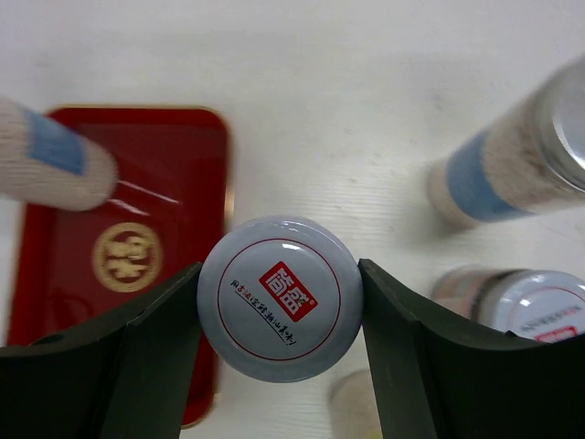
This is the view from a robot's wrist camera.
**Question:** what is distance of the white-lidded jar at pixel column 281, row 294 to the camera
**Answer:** 5.0 in

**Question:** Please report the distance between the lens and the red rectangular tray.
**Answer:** 11.5 in

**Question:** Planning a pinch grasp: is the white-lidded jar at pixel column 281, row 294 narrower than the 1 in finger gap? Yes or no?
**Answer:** no

